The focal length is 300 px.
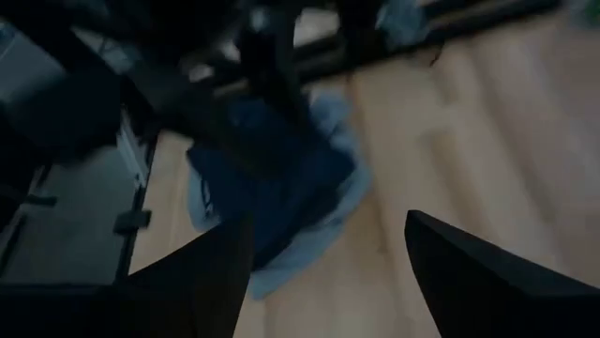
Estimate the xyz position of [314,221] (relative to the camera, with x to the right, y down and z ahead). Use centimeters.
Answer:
(1.2, 4.9, 30.2)

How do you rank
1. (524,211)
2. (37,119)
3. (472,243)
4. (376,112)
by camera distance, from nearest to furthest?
(472,243), (37,119), (524,211), (376,112)

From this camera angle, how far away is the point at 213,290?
0.069 m

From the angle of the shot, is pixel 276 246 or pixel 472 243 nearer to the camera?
pixel 472 243

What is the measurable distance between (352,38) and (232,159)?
307mm

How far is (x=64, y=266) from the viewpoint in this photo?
439 millimetres

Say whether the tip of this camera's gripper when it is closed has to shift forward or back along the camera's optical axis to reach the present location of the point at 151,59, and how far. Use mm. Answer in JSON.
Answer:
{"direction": "forward", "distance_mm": 35}

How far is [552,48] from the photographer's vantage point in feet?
1.153

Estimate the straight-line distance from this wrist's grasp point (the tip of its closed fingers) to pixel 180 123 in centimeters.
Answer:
10.4

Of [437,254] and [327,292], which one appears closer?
[437,254]

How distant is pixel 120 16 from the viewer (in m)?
0.151

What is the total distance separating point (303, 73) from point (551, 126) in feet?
1.001

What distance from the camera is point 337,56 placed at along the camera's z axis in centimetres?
43.7

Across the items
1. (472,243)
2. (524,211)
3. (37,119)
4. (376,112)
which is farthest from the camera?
(376,112)

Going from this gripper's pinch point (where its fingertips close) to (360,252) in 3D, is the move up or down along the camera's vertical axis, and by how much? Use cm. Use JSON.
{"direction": "down", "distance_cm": 6.4}

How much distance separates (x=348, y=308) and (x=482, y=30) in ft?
1.263

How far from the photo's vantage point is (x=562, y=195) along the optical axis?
10.89 inches

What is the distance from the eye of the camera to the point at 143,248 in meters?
0.405

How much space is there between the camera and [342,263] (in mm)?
312

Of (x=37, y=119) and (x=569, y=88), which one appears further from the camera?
(x=569, y=88)

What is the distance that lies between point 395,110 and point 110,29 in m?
0.357

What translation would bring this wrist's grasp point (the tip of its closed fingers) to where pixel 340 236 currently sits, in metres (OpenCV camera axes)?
(0.030, 0.051, 0.217)

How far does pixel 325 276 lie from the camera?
31.1 cm

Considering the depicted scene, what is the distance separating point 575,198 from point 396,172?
159 mm

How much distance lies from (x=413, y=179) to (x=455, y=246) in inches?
10.46

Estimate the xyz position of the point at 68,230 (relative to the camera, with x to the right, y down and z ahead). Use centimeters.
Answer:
(-36.5, 9.3, 47.1)

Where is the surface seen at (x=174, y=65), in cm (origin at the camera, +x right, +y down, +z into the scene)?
(-6.3, -5.2, 15.0)
